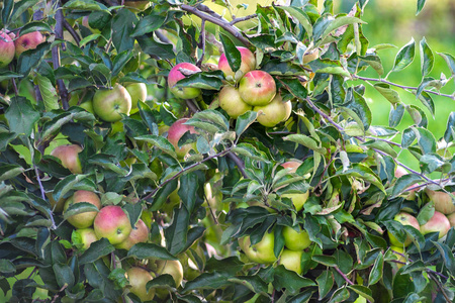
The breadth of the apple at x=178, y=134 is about 0.2 ft.
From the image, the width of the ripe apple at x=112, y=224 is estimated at 0.2 ft.
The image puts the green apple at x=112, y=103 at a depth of 5.1 ft.
